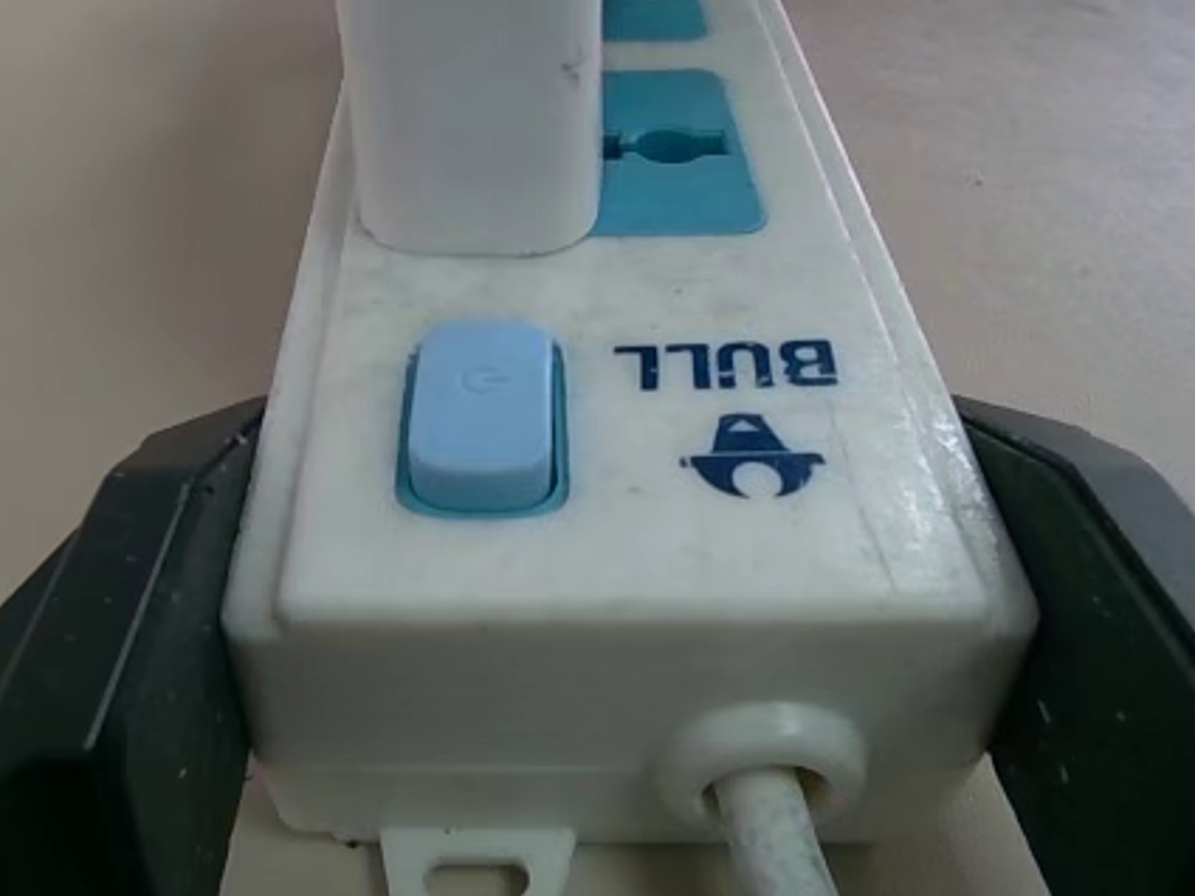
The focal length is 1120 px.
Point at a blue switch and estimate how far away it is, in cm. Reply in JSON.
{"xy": [483, 398], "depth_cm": 8.6}
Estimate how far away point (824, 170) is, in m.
0.114
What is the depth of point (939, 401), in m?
0.090
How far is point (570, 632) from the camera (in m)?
0.076
